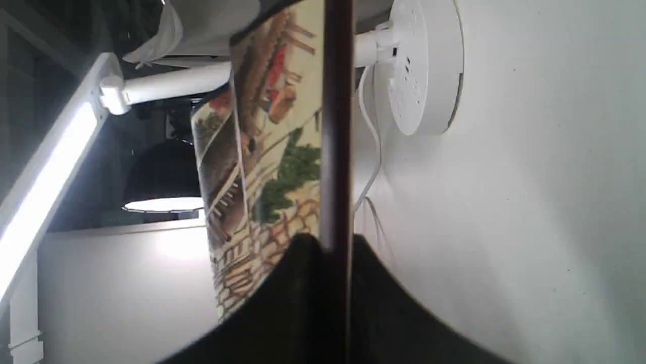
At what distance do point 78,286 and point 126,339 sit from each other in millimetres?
548

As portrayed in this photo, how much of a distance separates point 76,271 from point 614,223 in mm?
3919

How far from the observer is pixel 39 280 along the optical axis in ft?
11.46

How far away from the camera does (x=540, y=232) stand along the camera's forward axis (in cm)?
30.0

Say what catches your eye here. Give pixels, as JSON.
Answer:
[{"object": "painted leaf", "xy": [262, 152]}]

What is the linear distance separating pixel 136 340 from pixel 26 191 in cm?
349.4

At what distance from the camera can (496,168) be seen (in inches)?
13.81

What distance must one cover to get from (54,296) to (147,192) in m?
1.11

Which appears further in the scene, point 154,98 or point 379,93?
point 379,93

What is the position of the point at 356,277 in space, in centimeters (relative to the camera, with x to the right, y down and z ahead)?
(0.6, 2.6, 9.6)

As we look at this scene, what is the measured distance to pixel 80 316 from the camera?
11.123 feet

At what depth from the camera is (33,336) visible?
132.32 inches

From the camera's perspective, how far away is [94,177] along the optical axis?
430.2cm

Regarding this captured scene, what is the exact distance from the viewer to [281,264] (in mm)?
97

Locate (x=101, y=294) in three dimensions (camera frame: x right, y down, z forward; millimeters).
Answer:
(-1663, 1028, 3426)

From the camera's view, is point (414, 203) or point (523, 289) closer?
point (523, 289)

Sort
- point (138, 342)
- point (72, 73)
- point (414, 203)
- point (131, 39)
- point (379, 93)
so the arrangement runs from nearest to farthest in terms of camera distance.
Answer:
point (414, 203)
point (379, 93)
point (138, 342)
point (72, 73)
point (131, 39)

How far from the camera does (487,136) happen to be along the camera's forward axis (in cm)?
35.9
